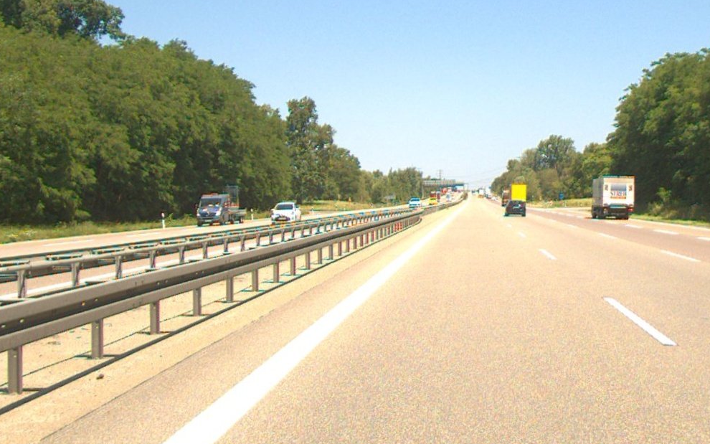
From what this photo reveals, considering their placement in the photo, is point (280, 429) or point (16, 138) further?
point (16, 138)

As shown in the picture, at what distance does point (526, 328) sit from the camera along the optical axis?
13.7 meters

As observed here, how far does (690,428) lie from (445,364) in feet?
11.3

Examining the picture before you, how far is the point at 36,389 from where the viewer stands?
9833mm

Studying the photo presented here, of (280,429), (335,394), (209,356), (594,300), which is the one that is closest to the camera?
(280,429)

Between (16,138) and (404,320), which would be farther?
(16,138)

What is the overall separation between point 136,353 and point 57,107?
69.7m

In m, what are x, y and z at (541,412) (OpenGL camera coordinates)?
(1.34, -1.31, -8.28)

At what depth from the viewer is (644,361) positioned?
427 inches

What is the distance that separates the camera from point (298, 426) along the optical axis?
7988 mm

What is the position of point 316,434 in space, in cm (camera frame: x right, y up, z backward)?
(-24, -132, -770)

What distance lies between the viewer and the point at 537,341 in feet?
41.2

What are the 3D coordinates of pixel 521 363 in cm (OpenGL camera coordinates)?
(157, -127, -1086)

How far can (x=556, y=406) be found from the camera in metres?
8.58

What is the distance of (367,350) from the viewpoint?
11.9 meters

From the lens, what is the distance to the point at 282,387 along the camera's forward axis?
9.61m

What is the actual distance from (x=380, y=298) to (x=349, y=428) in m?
10.1

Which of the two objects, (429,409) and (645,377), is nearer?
(429,409)

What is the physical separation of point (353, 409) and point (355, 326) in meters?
5.48

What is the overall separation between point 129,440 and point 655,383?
4464mm

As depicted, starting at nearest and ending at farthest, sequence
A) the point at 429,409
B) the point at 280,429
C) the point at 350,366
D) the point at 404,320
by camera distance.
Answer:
1. the point at 280,429
2. the point at 429,409
3. the point at 350,366
4. the point at 404,320

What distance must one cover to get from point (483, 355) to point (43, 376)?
4046 millimetres

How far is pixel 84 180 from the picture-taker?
82819mm
